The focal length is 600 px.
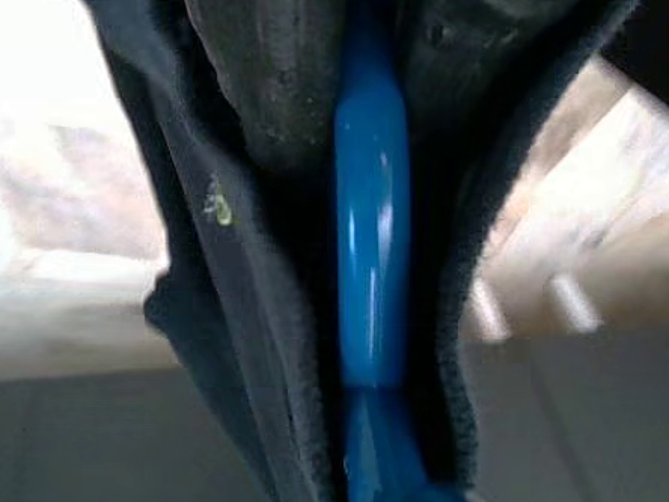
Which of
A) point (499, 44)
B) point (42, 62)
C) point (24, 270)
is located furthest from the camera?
point (24, 270)

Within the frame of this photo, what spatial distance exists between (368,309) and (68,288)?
3.743 feet

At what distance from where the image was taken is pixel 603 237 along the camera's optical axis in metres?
1.220

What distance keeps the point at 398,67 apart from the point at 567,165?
3.575ft

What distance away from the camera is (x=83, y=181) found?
94.1cm

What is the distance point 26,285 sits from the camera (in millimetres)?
1075

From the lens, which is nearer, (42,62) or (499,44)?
(499,44)

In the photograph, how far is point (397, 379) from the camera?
0.245ft

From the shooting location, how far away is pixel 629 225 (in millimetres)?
1208

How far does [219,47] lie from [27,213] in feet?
3.364

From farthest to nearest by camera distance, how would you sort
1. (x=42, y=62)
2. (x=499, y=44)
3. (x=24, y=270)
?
(x=24, y=270)
(x=42, y=62)
(x=499, y=44)

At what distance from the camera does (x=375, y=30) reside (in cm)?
6.5

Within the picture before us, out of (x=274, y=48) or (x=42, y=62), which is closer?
(x=274, y=48)

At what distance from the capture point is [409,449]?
0.072 m

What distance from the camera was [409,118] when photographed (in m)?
0.067

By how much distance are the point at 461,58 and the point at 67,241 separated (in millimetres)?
1069

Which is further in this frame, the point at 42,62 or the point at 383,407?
the point at 42,62

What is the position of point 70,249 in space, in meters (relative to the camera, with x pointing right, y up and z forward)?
(-0.456, 0.003, 1.033)

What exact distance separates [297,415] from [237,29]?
48mm

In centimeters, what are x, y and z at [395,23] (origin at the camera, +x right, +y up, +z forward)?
(0.7, 2.5, 6.5)

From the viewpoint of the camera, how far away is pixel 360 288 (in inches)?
2.75

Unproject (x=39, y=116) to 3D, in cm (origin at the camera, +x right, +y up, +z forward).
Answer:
(-42.5, 19.4, 85.4)
